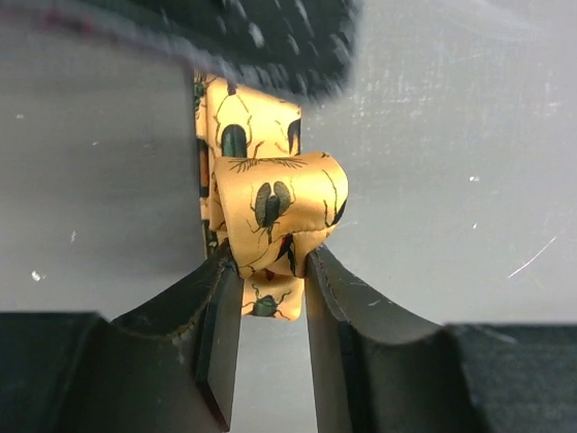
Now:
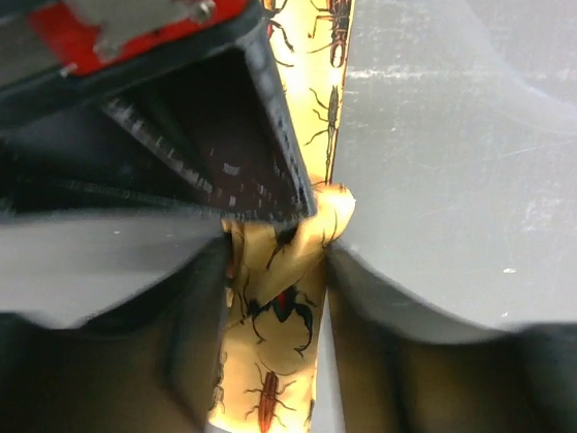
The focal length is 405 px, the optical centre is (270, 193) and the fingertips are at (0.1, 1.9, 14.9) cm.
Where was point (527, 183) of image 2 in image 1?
[480, 88]
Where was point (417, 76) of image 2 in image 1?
out of view
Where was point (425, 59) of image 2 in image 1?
out of view
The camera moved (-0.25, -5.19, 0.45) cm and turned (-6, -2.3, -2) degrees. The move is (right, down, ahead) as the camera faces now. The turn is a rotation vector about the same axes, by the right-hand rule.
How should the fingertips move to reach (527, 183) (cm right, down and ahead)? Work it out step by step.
In image 1: (480, 88)
Lens distortion: small
Without the rotation = (480, 88) rotated by (6, 2.3, 2) degrees = (513, 47)
Disparity in y = 47 − 183 = -136 px
Pixels from centre = 47 − 193 = -146 px
Depth = (focal length × move down − pixels from centre × move ahead) / disparity = (405 × (-5.19) − (-146) × 0.45) / (-136) = (-2101.95 − (-65.7)) / (-136) = -2036.25 / (-136) = 15.0 cm
Right of the camera = (x − centre x) × depth / focal length = (527 − 270) × 15.0 / 405 = 9.5 cm
Down from the camera = (y − centre y) × depth / focal length = (183 − 193) × 15.0 / 405 = -0.4 cm
From the fingertips = (right, down, depth) − fingertips = (9.5, -0.4, 15.0) − (0.1, 1.9, 14.9) = (9.4, -2.3, 0.1) cm
Between the fingers? no
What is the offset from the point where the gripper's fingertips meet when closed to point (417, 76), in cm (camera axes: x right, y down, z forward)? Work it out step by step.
In image 1: out of view, so can't triangulate
Depth ≈ 13.3 cm
Right of the camera = (x − centre x) × depth / focal length = (417 − 270) × 13.3 / 405 = 4.8 cm
Down from the camera = (y − centre y) × depth / focal length = (76 − 193) × 13.3 / 405 = -3.8 cm
From the fingertips = (right, down, depth) − fingertips = (4.8, -3.8, 13.3) − (0.1, 1.9, 14.9) = (4.7, -5.7, -1.6) cm
Between the fingers? no
